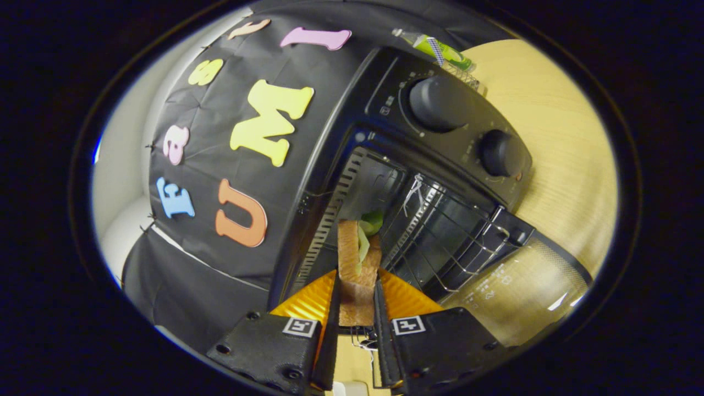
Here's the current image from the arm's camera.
The open toaster oven at (440, 143) sits 0.099 meters from the camera.
distance from the open toaster oven at (440, 143) to the surface at (248, 147) is roughly 0.688 meters
A straight line from the surface at (404, 109) to the surface at (285, 252) would be 0.128 meters long.
The surface at (285, 252) sits 0.113 meters from the camera.
Weighing the surface at (248, 147) against the surface at (404, 109) for camera distance, the nearer is the surface at (404, 109).
In camera coordinates, the surface at (224, 277) has a depth of 0.671 meters.
The range from the camera to the surface at (207, 237) is 0.678 meters.
A straight line from the surface at (207, 237) to the surface at (224, 277) would be 0.255 meters long.
